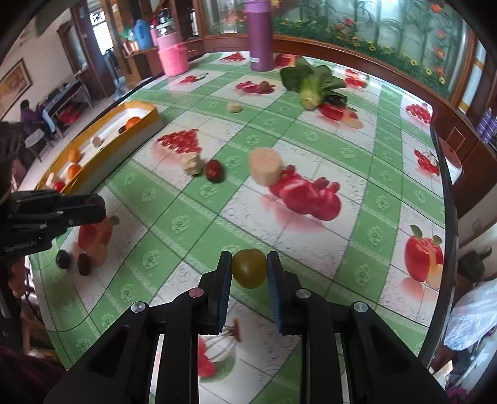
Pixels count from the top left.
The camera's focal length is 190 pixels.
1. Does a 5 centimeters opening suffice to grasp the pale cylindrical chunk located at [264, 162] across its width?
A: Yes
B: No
A: Yes
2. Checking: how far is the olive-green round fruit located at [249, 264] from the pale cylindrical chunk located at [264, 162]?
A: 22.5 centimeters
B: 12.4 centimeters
B: 12.4 centimeters
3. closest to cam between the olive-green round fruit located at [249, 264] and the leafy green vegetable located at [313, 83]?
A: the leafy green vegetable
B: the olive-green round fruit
B: the olive-green round fruit
